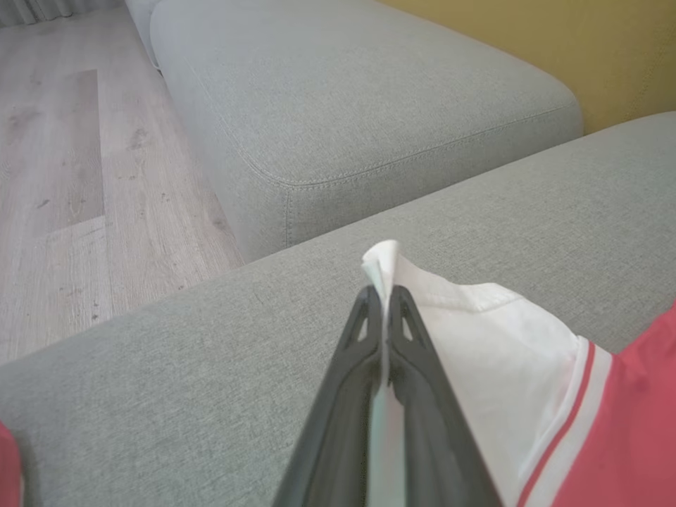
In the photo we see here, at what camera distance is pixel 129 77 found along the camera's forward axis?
1.601 m

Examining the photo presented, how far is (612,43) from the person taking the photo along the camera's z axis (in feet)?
1.610

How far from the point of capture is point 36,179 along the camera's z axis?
1090 mm

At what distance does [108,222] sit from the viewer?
91.9cm

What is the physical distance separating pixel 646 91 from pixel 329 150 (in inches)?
21.16

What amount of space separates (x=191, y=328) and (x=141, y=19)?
1477mm

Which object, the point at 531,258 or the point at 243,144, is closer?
the point at 531,258

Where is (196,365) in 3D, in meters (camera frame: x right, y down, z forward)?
(-0.081, 0.065, 0.207)

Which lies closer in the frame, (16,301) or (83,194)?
(16,301)

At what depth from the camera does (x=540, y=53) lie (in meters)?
0.602

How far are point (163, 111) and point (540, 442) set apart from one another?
152.3 cm

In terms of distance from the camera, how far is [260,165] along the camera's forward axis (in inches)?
16.91

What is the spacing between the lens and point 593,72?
530 millimetres

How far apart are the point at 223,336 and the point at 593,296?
0.234 meters

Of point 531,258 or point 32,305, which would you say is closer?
point 531,258

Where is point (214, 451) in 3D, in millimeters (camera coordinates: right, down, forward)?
(-60, 96, 168)

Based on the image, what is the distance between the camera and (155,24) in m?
0.989
